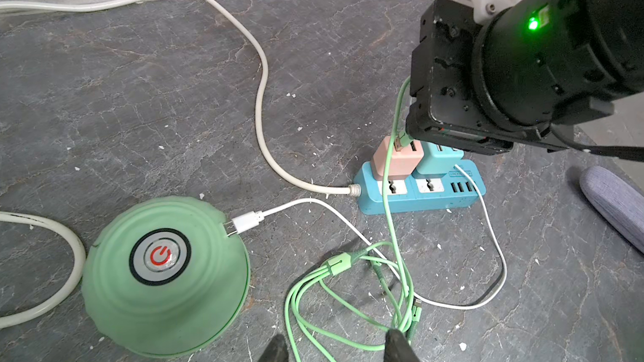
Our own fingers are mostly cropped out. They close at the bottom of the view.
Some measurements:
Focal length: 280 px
remaining end effector advance to the blue power strip near (x=443, y=192)? Give it in centimeters. Reply in plain English.
Approximately 23.4 cm.
left or right to line up w/ the blue power strip near (x=443, y=192)? Reply in plain English.
Right, I think.
